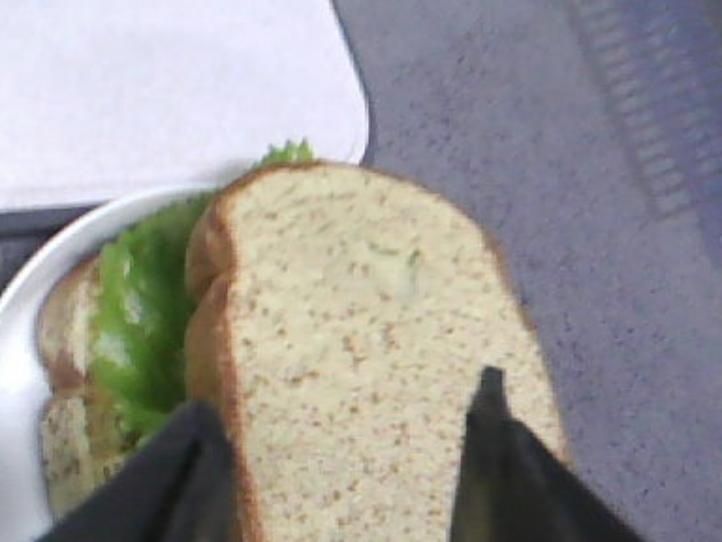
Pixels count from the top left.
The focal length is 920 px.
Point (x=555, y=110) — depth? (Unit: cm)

51.2 cm

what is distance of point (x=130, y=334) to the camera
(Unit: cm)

22.2 cm

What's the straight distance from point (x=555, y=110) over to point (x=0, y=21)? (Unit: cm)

32.8 cm

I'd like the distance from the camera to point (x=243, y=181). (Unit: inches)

9.1 in

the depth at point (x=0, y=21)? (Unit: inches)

10.3 in

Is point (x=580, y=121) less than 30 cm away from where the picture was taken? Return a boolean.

False

